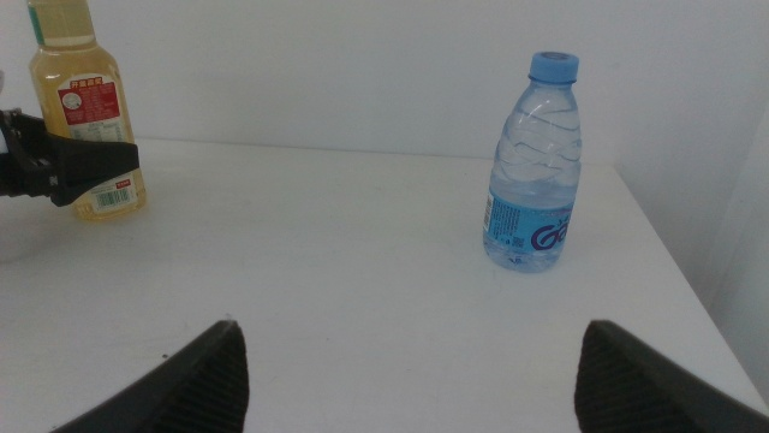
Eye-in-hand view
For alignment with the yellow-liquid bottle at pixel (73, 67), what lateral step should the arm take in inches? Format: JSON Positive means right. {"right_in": -9.6}
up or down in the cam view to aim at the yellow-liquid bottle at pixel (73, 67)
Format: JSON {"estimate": "up"}
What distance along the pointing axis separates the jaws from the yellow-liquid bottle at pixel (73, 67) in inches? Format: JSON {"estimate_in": 12.8}
